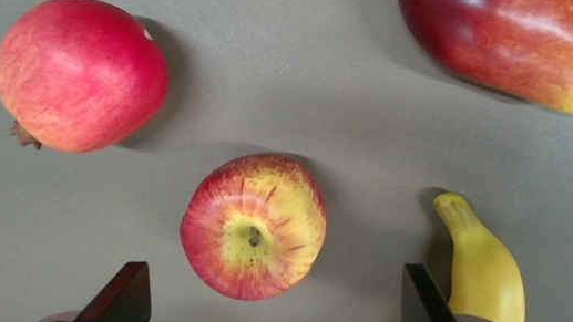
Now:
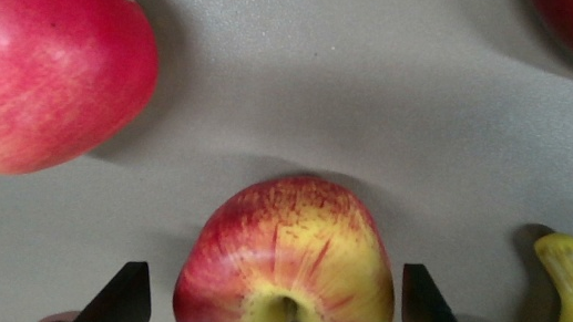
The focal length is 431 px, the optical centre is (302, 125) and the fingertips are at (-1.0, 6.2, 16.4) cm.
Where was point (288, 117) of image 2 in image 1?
[258, 115]
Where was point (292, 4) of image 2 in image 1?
[259, 37]
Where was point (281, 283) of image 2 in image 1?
[247, 213]
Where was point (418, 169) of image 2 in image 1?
[350, 150]
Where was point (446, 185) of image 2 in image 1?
[370, 161]
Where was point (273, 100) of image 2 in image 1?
[247, 103]
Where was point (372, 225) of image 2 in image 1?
[313, 184]
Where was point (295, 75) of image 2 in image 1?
[262, 86]
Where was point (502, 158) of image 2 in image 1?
[409, 141]
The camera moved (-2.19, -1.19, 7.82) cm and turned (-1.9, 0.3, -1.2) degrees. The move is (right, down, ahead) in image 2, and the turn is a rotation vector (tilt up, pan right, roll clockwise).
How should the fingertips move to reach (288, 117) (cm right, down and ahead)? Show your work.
Same point in image 1: (258, 115)
Lens distortion: small
With the camera's turn undone = (258, 115) rotated by (1.9, -0.3, 1.2) degrees = (256, 100)
Parallax in x = 256 - 288 = -32 px
Pixels from centre = 256 - 302 = -46 px
Depth = (focal length * move right - pixels from centre * move ahead) / parallax = (431 * (-2.19) - (-46) * 7.82) / (-32) = (-943.89 - (-359.72)) / (-32) = -584.17 / (-32) = 18.3 cm
Right of the camera = (x - centre x) * depth / focal length = (288 - 302) * 18.3 / 431 = -0.6 cm
Down from the camera = (y - centre y) * depth / focal length = (117 - 125) * 18.3 / 431 = -0.3 cm
Offset = (right, down, depth) - fingertips = (-0.6, -0.3, 18.3) - (-1.0, 6.2, 16.4) = (0.4, -6.5, 1.9) cm
Would the fingertips close on that exact spot? no
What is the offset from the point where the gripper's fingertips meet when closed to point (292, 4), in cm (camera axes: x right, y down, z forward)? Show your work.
Same point in image 1: (259, 37)
Lens distortion: small
With the camera's turn undone = (259, 37) rotated by (1.9, -0.3, 1.2) degrees = (258, 21)
Parallax in x = 258 - 292 = -34 px
Pixels from centre = 258 - 302 = -44 px
Depth = (focal length * move right - pixels from centre * move ahead) / parallax = (431 * (-2.19) - (-44) * 7.82) / (-34) = (-943.89 - (-344.08)) / (-34) = -599.81 / (-34) = 17.6 cm
Right of the camera = (x - centre x) * depth / focal length = (292 - 302) * 17.6 / 431 = -0.4 cm
Down from the camera = (y - centre y) * depth / focal length = (4 - 125) * 17.6 / 431 = -4.9 cm
Offset = (right, down, depth) - fingertips = (-0.4, -4.9, 17.6) - (-1.0, 6.2, 16.4) = (0.6, -11.1, 1.2) cm
Would the fingertips close on that exact spot? no
